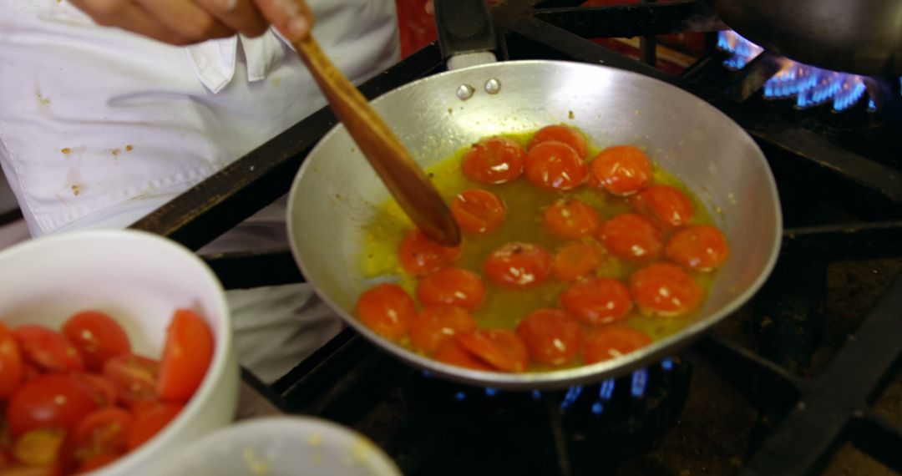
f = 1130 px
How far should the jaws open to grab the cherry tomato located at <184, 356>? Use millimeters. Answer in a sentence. Side to side, the width of the cherry tomato located at <184, 356> is about 23 mm.
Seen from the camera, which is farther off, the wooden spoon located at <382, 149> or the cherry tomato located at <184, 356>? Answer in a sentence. Given the wooden spoon located at <382, 149> and the cherry tomato located at <184, 356>, the farther one from the lens is the wooden spoon.
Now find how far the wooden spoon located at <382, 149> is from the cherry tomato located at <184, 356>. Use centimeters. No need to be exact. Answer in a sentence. distance from the cherry tomato located at <184, 356> to the wooden spoon located at <382, 149> is roughly 16 cm
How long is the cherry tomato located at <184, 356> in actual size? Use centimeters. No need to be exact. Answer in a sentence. The actual length of the cherry tomato located at <184, 356> is close to 4 cm.
